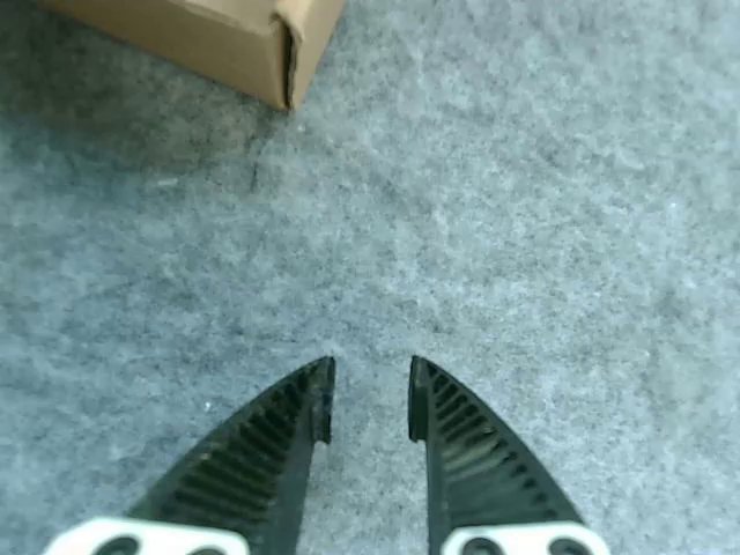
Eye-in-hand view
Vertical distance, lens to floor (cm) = 13
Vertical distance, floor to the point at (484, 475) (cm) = 5
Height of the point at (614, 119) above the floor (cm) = 0
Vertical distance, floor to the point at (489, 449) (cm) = 4
